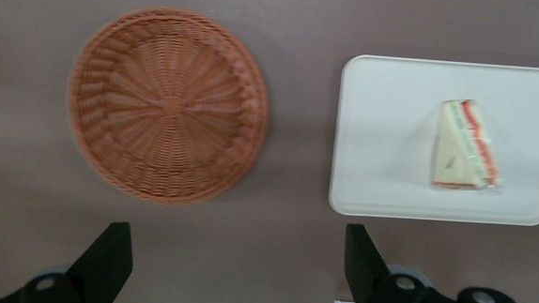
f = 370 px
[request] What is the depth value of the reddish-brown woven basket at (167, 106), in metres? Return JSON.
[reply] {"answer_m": 0.572}
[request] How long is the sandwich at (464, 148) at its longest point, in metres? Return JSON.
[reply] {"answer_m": 0.150}
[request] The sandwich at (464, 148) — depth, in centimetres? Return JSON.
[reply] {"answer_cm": 57.6}
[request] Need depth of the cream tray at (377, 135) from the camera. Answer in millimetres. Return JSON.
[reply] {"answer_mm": 593}
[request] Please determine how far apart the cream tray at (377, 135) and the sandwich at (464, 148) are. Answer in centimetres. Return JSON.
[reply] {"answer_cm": 13.6}
